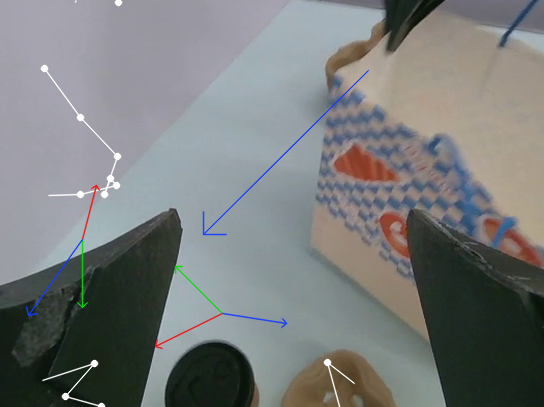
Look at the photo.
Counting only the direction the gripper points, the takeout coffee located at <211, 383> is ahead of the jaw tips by 0.007 metres.
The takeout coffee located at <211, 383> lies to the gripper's left.
